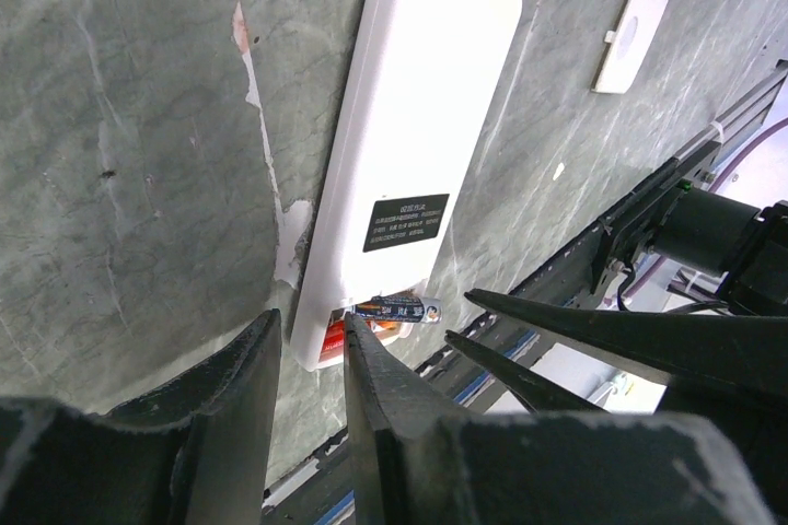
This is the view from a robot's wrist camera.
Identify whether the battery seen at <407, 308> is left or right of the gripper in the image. right
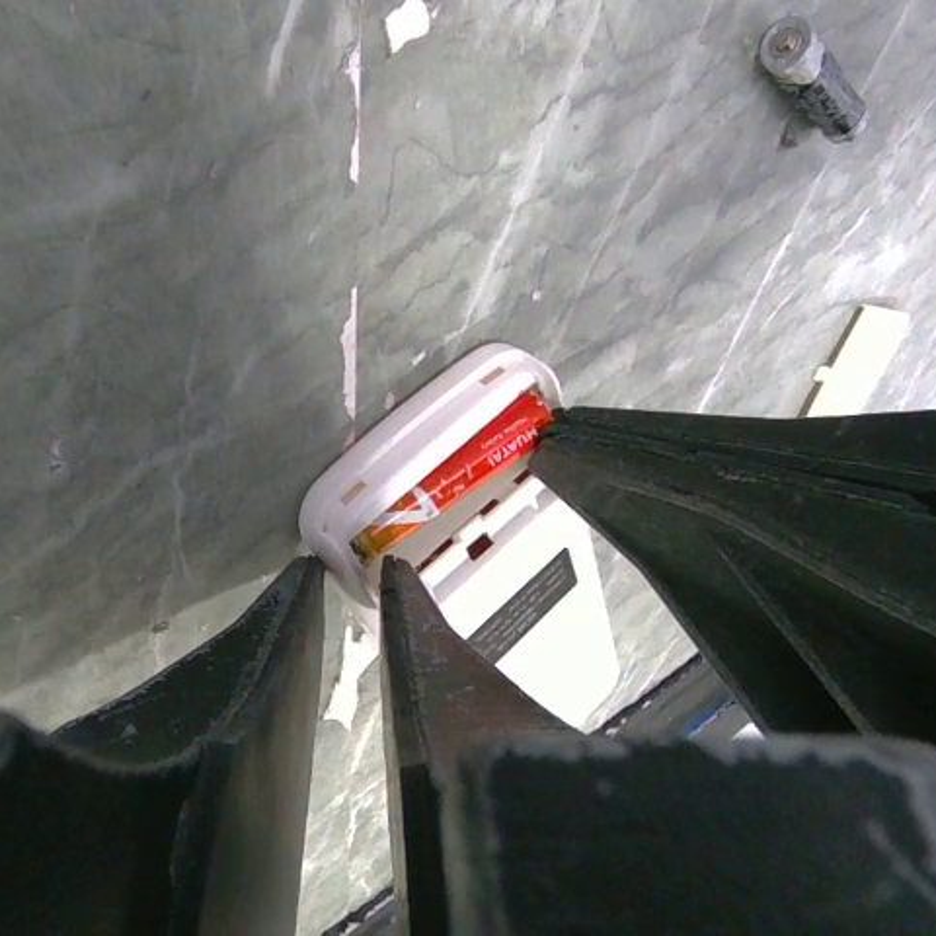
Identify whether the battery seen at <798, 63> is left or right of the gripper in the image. right
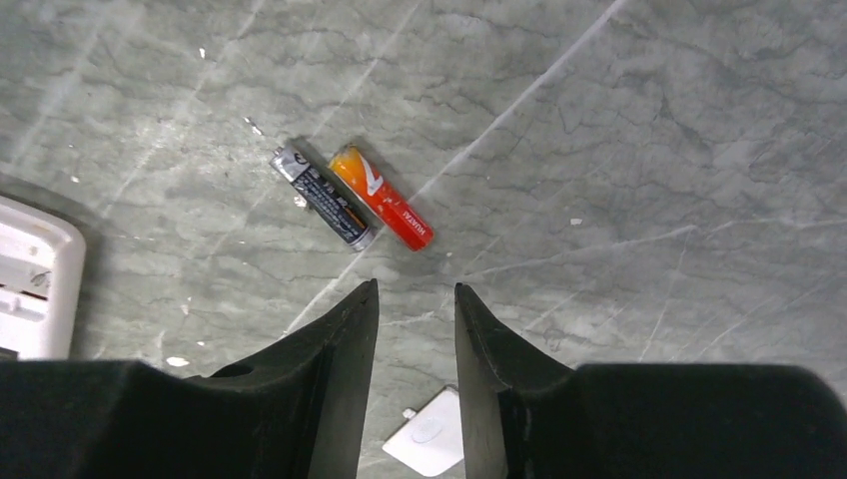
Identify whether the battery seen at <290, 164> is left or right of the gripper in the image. left
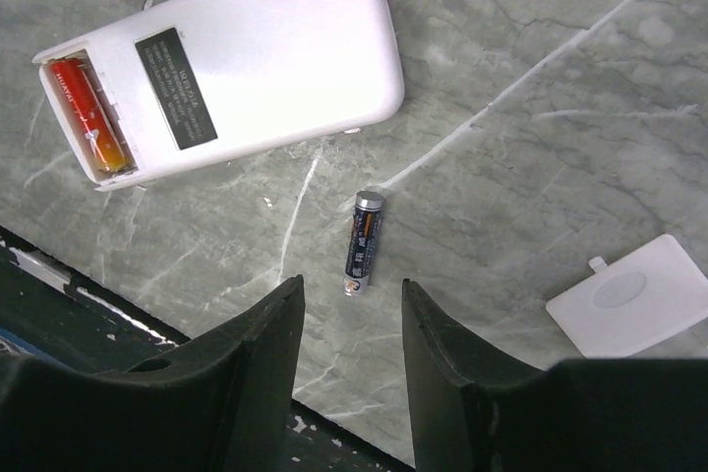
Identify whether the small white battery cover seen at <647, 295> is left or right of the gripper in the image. right
